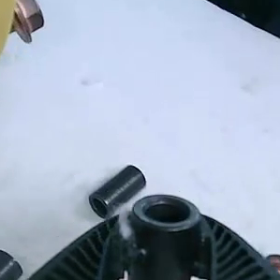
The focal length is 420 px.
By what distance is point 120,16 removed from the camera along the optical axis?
419 millimetres

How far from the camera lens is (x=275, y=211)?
0.912 ft

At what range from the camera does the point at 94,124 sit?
12.09 inches

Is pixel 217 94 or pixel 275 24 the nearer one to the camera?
pixel 217 94

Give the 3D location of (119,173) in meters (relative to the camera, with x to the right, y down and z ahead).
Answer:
(-0.013, 0.021, 0.261)

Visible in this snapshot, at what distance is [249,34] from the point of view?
43.8 centimetres

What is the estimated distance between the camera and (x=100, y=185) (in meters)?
0.270

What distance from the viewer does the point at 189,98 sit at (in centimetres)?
34.8

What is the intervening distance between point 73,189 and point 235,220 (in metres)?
0.105

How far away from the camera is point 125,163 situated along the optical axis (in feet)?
0.940

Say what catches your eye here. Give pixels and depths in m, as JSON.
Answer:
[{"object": "black sleeve", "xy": [160, 274], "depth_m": 0.111}]

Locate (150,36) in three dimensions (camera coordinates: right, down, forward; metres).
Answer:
(0.010, -0.097, 0.403)

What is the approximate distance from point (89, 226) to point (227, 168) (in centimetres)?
11.0

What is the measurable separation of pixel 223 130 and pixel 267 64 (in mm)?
118

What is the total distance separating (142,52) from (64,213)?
0.186 m

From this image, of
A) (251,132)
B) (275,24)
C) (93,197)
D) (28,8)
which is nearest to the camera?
(28,8)

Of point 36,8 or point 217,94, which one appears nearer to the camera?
point 36,8

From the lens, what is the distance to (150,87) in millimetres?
349
